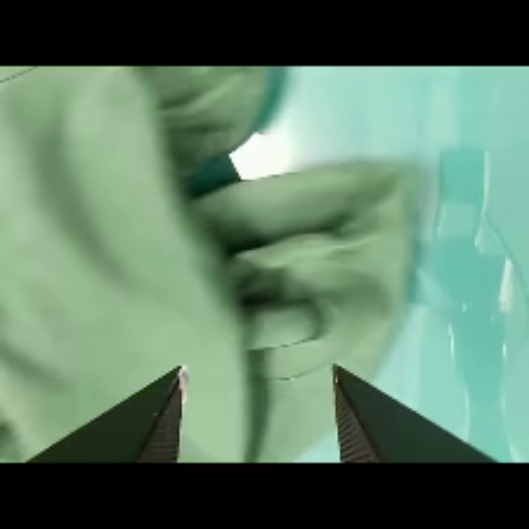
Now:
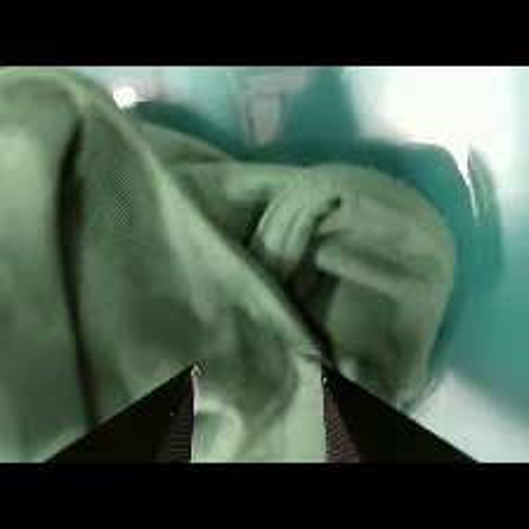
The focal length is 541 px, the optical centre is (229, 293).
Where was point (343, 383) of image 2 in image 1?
on the gripper
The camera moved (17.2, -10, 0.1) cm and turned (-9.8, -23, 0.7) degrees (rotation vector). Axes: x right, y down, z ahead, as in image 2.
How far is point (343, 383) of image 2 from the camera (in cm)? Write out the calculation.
In image 1: it moves with the camera, so can't triangulate
Depth ≈ 14.6 cm
